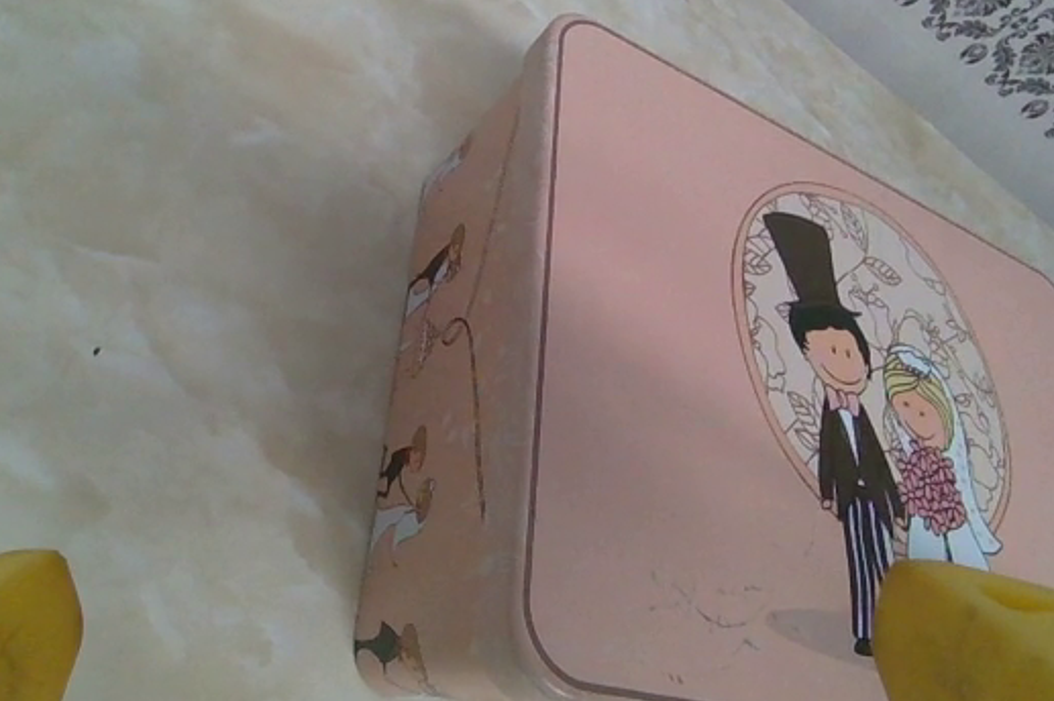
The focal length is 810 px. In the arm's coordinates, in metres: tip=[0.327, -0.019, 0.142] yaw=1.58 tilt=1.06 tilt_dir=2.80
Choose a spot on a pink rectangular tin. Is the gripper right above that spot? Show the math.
Pink rectangular tin: at (712, 380)
Spot straight below the gripper: (196, 669)
Gap right in the image ≈ 0.091 m
Gap up in the image ≈ 0.063 m
Image right, in the arm's axes = (cos(yaw), sin(yaw)) = (cos(1.58), sin(1.58)) = (-0.009, 1.000)
Image up, in the arm's axes = (-sin(yaw), cos(yaw)) = (-1.000, -0.009)
Move = gap right * image right + gap up * image up = 0.091 * (-0.009, 1.000) + 0.063 * (-1.000, -0.009) = (-0.064, 0.090) m
Target = tip + move = (0.327, -0.019) + (-0.064, 0.090) = (0.263, 0.071) m
Distance to move = sqrt((-0.064)^2 + 0.090^2) = 0.110 m
Lined up (within 0.02 m)? 0.110 >= 0.02, so no
